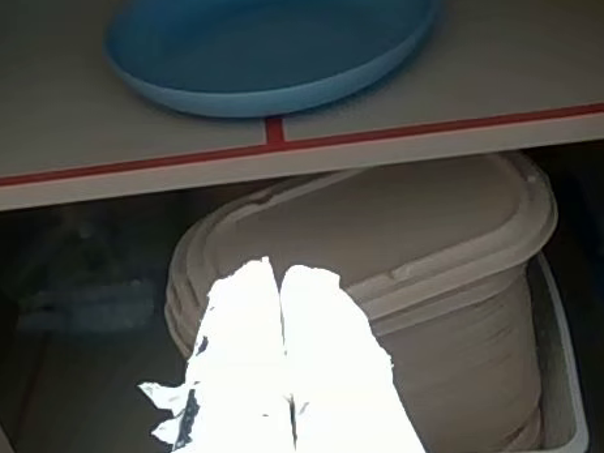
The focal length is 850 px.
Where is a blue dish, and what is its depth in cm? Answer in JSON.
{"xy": [273, 26], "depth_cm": 53.2}
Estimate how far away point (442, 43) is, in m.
0.488
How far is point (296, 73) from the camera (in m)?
0.476
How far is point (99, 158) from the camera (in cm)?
46.7
